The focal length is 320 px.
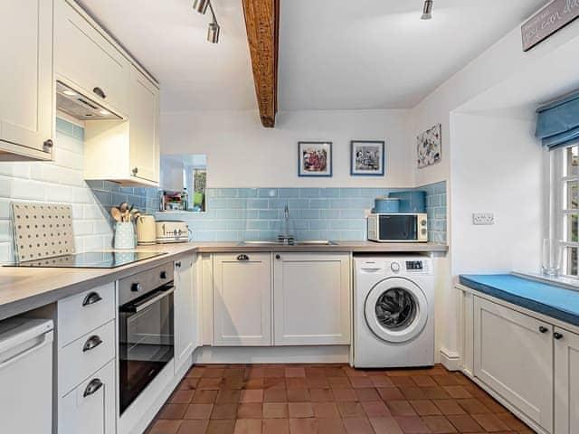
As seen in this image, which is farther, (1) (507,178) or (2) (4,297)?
(1) (507,178)

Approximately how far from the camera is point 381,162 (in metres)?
3.17

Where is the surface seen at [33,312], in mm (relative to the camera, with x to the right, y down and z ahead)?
(-819, 306, 1031)

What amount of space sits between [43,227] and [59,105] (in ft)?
2.22

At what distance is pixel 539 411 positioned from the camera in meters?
1.68

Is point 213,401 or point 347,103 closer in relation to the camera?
point 213,401

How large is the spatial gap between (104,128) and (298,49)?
1328mm

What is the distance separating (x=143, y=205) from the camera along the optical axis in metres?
2.90

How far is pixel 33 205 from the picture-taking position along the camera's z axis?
1.67 metres

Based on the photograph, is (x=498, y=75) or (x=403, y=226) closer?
(x=498, y=75)

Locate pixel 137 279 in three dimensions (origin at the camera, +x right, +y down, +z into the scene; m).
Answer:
(-0.75, 0.31, 1.60)

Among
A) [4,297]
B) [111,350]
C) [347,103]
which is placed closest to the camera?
[4,297]

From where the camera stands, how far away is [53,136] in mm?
1405

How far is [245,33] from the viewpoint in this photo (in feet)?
5.91

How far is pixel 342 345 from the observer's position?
2.63 metres

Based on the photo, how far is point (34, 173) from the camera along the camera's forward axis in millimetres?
1680

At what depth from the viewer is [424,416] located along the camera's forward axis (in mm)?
1912

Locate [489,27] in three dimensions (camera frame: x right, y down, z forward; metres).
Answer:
(1.11, -1.05, 1.78)

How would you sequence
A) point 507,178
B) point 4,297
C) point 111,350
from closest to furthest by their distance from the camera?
point 4,297 < point 111,350 < point 507,178

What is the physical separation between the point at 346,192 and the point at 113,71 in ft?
6.99

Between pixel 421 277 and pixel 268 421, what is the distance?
1.49m

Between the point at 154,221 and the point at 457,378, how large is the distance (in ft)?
8.59

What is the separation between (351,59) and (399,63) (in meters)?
0.35
